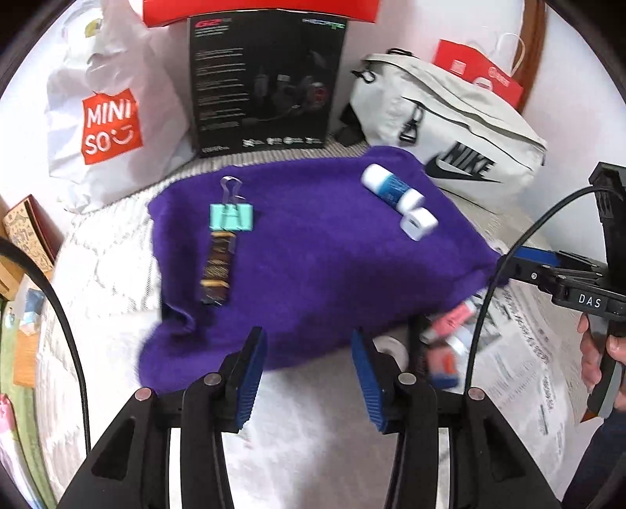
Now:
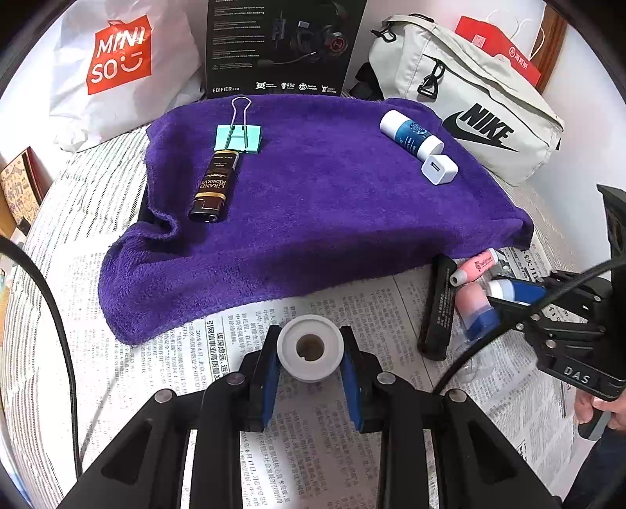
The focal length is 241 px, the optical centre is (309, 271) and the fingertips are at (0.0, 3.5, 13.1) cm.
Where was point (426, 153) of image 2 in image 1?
[406, 209]
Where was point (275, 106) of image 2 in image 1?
[264, 175]
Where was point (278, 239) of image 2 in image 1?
[276, 322]
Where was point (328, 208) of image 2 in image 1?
[317, 286]
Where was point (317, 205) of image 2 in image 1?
[307, 284]
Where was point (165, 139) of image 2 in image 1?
[167, 227]
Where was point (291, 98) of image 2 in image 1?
[278, 165]
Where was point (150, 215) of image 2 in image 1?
[167, 309]
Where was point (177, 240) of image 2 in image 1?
[194, 332]
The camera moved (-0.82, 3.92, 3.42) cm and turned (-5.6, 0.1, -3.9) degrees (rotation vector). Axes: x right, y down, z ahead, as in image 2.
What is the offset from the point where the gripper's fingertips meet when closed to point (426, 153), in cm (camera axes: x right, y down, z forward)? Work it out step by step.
Match in image 1: (406, 209)
Lens distortion: too large to triangulate
Depth by eye ≈ 21.7 cm
Right of the camera ≈ 12.9 cm
Down from the camera ≈ -13.0 cm
From the fingertips = (right, down, depth) - fingertips = (12.9, -13.0, 21.7) - (0.0, 3.5, 13.1) = (12.9, -16.5, 8.6) cm
Between the fingers? no
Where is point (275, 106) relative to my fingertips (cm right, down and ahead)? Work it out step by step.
Match in image 1: (264, 175)
Lens distortion: too large to triangulate
Depth by eye ≈ 21.4 cm
Right of the camera ≈ -3.6 cm
Down from the camera ≈ -17.9 cm
From the fingertips = (right, down, depth) - fingertips = (-3.6, -17.9, 21.4) - (0.0, 3.5, 13.1) = (-3.6, -21.4, 8.3) cm
Between the fingers? no
